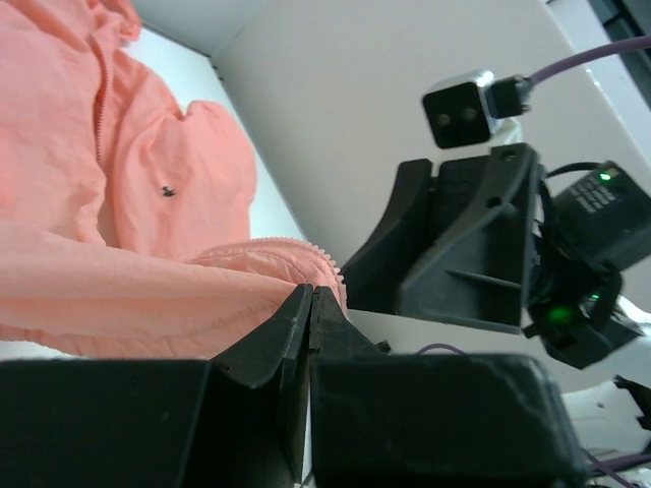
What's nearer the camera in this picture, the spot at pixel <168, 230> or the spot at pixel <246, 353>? the spot at pixel <246, 353>
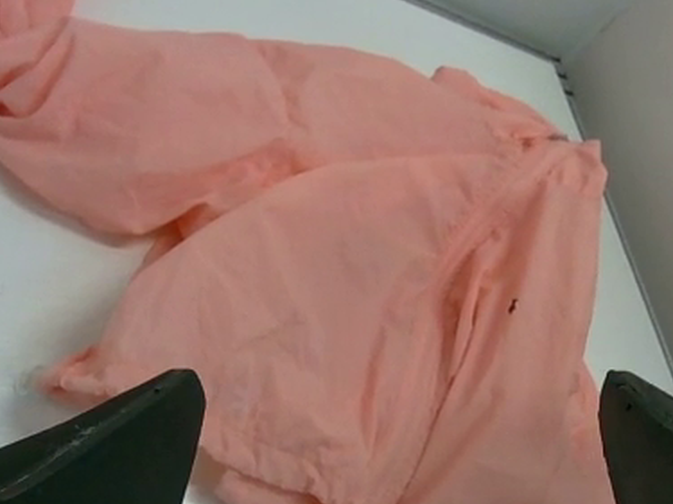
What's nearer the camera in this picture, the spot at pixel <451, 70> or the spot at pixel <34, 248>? the spot at pixel <34, 248>
